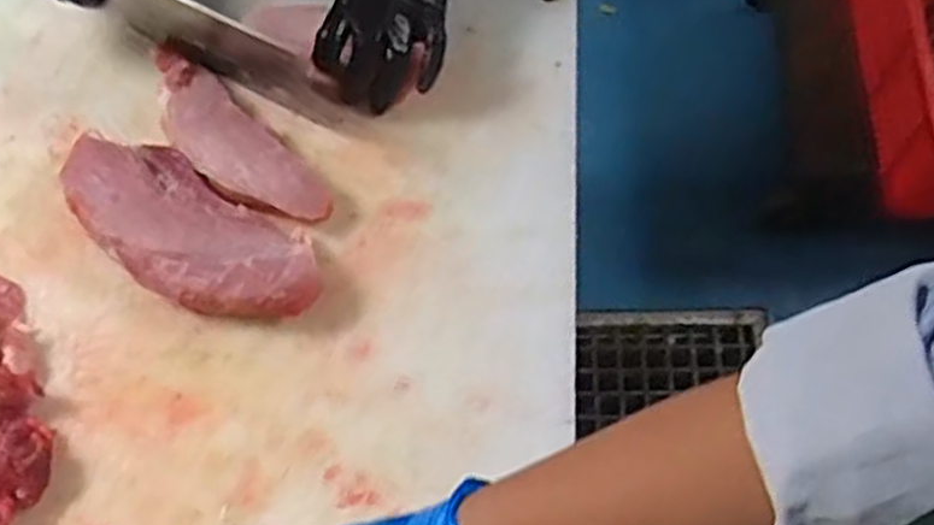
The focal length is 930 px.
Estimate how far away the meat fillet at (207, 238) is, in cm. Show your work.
Edge pixels: (70, 149), (307, 308)
Actual size ≈ 20.6 cm
Size in the image = sqrt((307 - 70)^2 + (308 - 149)^2) = 285 px
Depth = focal length * actual size / size in the image = 930 * 20.6 / 285 = 67.2 cm
